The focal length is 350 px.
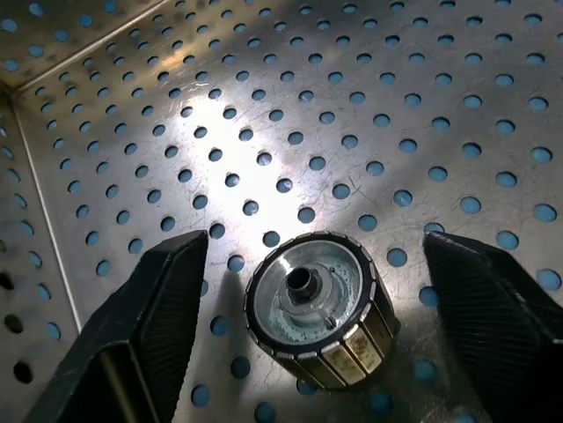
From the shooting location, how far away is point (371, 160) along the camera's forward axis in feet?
0.417

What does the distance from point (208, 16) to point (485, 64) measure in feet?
0.447

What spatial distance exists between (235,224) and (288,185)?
2.4cm

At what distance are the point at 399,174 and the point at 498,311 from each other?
0.207 ft

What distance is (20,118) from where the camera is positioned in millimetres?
180

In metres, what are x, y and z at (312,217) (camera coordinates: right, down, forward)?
(0.013, 0.001, 0.123)

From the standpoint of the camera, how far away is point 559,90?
123 mm

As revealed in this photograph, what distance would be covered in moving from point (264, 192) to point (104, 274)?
6.7 cm

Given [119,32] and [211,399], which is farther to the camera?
[119,32]

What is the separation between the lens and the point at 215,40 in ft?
0.574

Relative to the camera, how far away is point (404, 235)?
0.370 ft

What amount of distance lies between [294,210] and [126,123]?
9.5 cm

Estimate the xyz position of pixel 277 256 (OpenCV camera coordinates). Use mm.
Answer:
(0, 12, 99)

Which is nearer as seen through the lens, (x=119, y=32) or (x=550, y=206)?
(x=550, y=206)

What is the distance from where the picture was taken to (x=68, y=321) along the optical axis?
0.119 meters

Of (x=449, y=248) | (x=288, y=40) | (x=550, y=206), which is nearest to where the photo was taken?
(x=449, y=248)

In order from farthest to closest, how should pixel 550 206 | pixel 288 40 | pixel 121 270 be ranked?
pixel 288 40 → pixel 121 270 → pixel 550 206

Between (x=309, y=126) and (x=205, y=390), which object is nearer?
(x=205, y=390)

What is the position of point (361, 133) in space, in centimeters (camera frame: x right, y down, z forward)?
(3.3, -3.1, 13.3)

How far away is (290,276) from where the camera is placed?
89 millimetres

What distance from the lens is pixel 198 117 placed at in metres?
0.154

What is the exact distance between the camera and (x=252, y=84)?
6.14 inches

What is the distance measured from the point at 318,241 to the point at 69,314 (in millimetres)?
94
